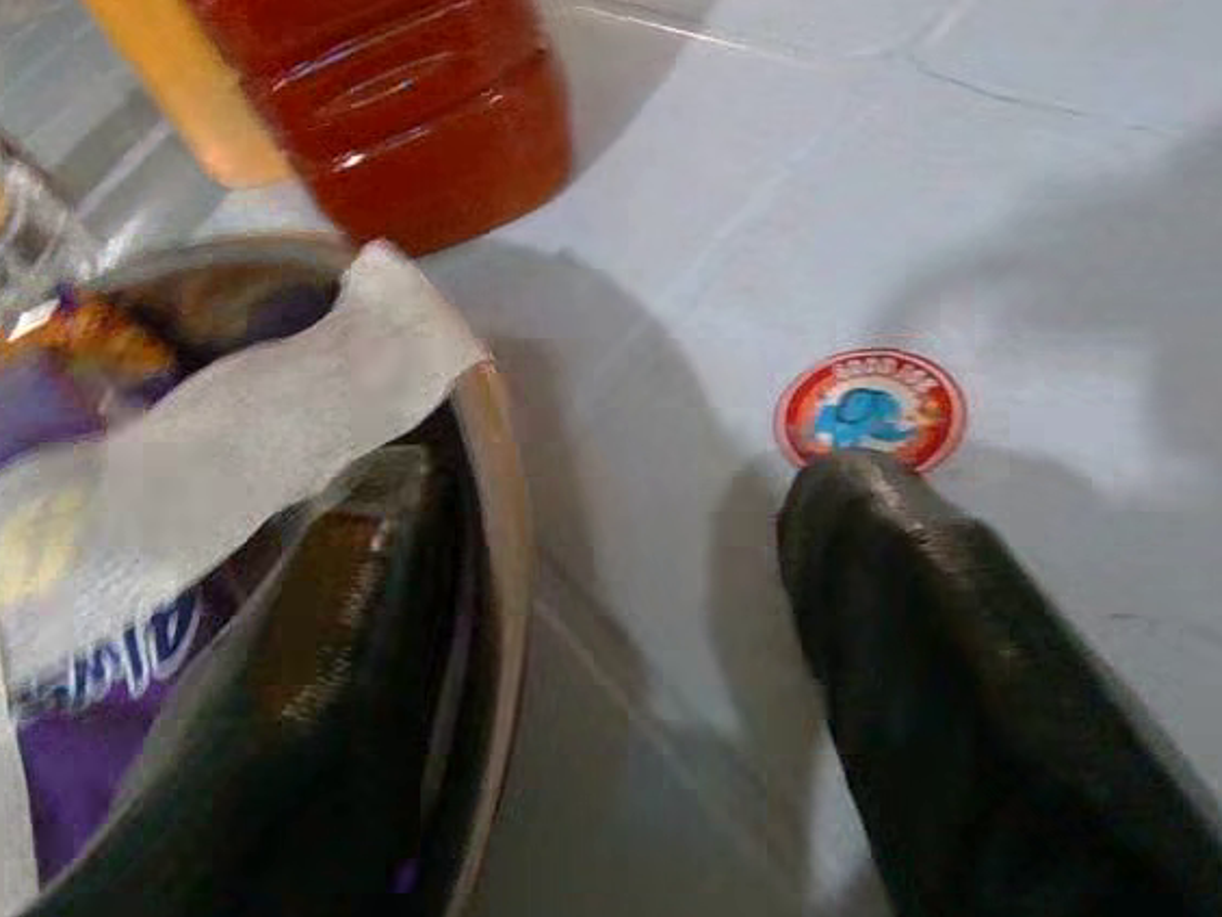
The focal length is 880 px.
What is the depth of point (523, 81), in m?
0.16
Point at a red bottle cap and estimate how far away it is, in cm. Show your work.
Pixel: (867, 404)
Edges: (779, 404), (965, 413)
Apparent size = sqrt((965 - 779)**2 + (413 - 404)**2) = 186 px
Actual size ~ 2.4 cm
Depth = focal length * actual size / apparent size = 880 * 2.4 / 186 = 11.4 cm
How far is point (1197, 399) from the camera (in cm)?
10.3
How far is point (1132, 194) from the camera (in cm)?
12.5
